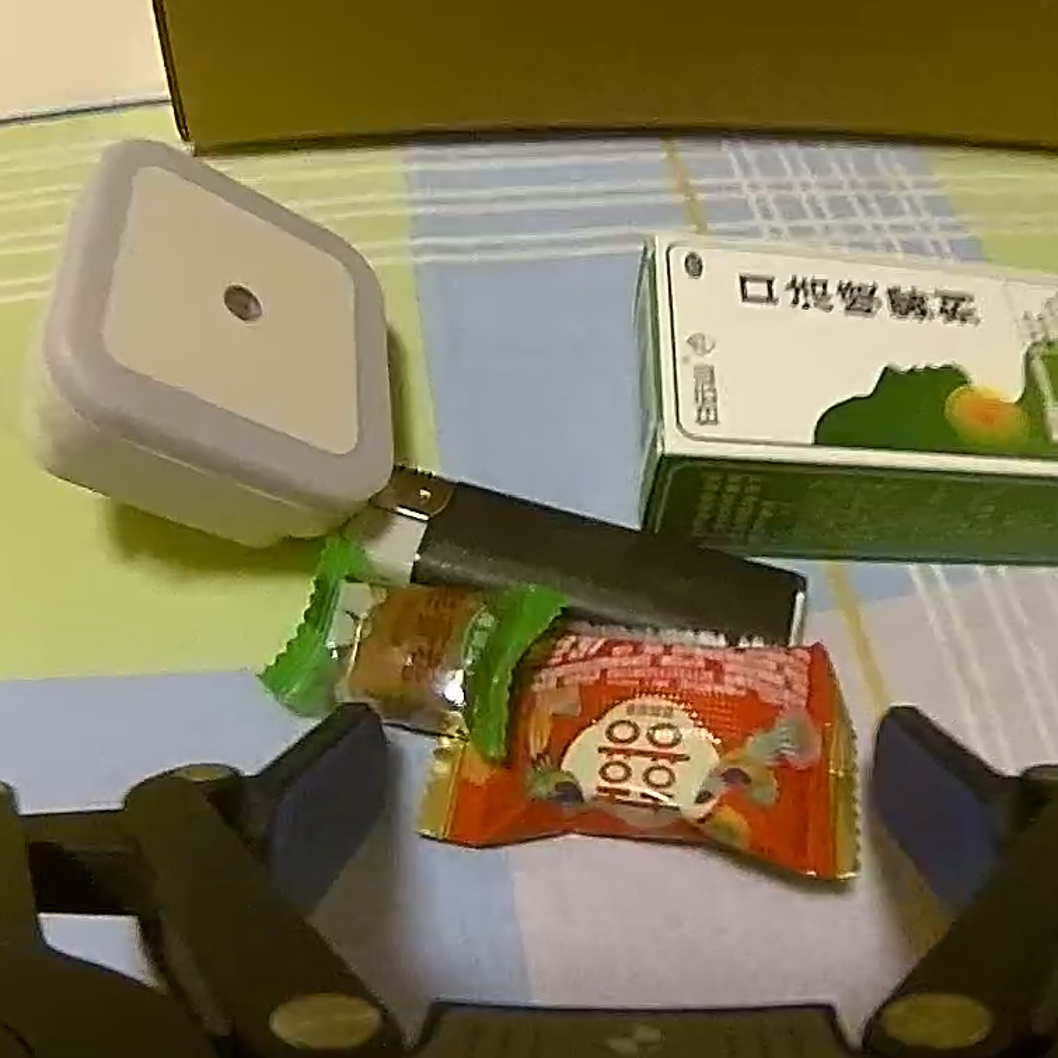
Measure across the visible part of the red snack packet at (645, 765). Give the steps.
Actual size ≈ 3.2 cm
Edge pixels: (639, 837), (658, 639)
Apparent size = √((658 - 639)² + (837 - 639)²) = 199 px
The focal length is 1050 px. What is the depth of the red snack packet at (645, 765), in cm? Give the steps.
Depth = focal length · actual size / apparent size = 1050 · 3.2 / 199 = 16.9 cm
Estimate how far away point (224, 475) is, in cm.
15.5
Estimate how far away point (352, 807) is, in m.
0.127
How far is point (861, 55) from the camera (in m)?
0.254
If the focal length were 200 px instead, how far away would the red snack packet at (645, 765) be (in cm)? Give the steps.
Depth = focal length · actual size / apparent size = 200 · 3.2 / 199 = 3.2 cm
